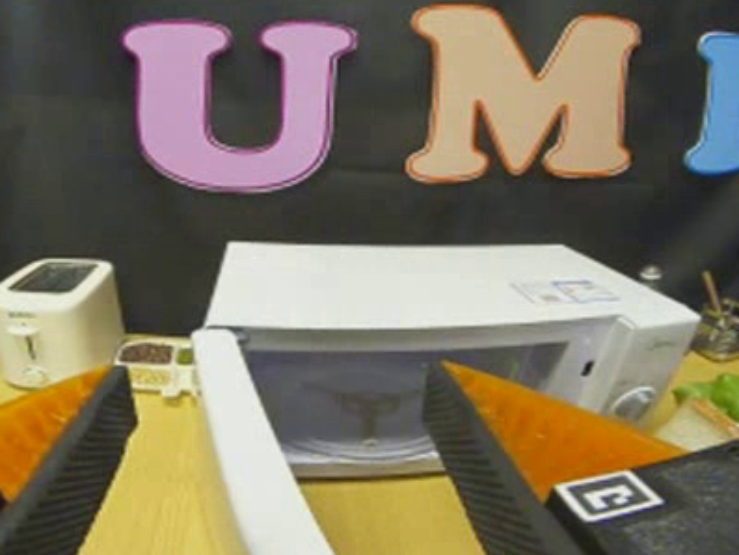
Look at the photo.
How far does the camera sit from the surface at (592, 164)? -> about 77 cm
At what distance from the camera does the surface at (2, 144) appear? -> about 66 cm
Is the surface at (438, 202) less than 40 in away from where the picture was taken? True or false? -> true
